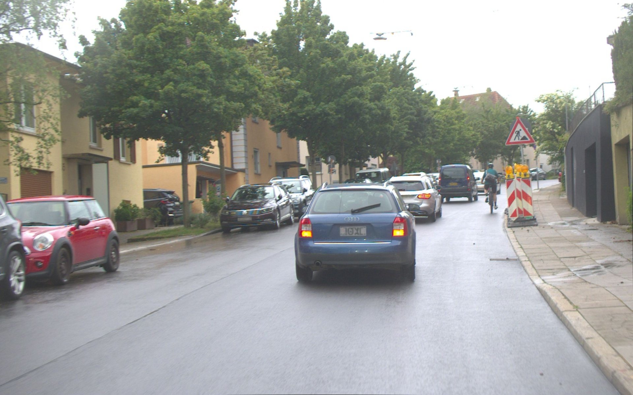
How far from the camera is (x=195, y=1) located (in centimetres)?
3754

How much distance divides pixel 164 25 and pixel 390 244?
72.0 feet

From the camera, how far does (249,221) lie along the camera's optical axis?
35286 mm

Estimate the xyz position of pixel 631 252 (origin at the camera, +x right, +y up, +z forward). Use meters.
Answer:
(5.30, -0.99, 18.89)

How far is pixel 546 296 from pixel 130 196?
31.2 m

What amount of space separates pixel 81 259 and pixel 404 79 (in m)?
62.3

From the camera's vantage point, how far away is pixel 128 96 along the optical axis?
35925 mm

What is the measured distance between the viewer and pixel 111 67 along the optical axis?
35.4 metres

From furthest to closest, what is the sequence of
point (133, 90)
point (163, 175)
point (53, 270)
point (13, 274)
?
1. point (163, 175)
2. point (133, 90)
3. point (53, 270)
4. point (13, 274)

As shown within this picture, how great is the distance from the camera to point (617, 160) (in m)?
29.8

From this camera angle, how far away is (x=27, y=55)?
90.0 ft

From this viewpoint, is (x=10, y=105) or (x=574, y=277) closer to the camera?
(x=574, y=277)

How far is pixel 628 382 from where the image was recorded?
7.76 metres

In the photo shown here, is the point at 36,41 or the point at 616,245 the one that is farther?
the point at 36,41

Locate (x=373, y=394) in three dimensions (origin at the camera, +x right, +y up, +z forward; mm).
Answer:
(412, -1400, 7924)

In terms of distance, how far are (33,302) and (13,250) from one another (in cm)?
100

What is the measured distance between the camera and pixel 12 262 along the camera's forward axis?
1490 cm

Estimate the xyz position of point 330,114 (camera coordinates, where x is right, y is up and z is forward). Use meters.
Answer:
(0.78, 3.87, 55.70)

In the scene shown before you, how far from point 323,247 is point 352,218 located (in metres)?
0.55

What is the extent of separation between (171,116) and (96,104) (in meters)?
2.63

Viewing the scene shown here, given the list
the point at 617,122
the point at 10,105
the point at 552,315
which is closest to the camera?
the point at 552,315

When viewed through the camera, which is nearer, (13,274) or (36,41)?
(13,274)

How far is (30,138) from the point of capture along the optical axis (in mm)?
29438
